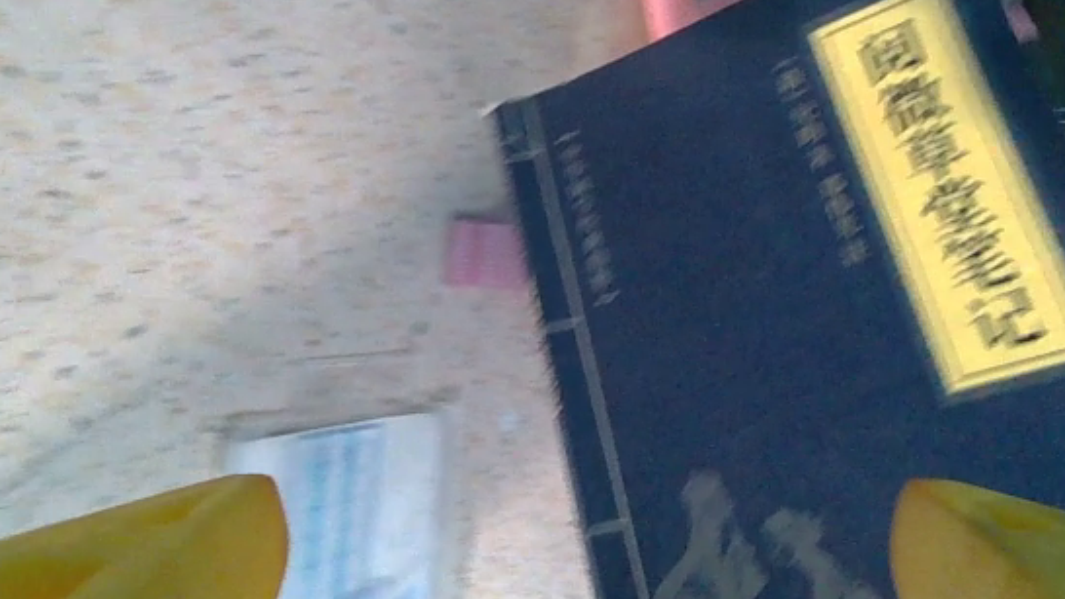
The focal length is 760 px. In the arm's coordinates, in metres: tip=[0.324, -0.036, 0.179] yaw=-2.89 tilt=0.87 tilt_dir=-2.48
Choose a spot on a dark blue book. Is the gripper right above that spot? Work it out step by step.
Dark blue book: pixel (833, 278)
Going straight down, the gripper lands at: (142, 296)
Gap right in the image ≈ 0.103 m
Gap up in the image ≈ 0.011 m
Image right, in the arm's axes = (cos(yaw), sin(yaw)) = (cos(-2.89), sin(-2.89)) = (-0.969, -0.249)
Image up, in the arm's axes = (-sin(yaw), cos(yaw)) = (0.249, -0.969)
Move = gap right × image right + gap up × image up = 0.103 × (-0.969, -0.249) + 0.011 × (0.249, -0.969) = (-0.097, -0.036) m
Target = tip + move = (0.324, -0.036) + (-0.097, -0.036) = (0.227, -0.072) m
Length of the move = √((-0.097)² + (-0.036)²) = 0.103 m
Lined up (within 0.02 m)? 0.103 ≥ 0.02, so no
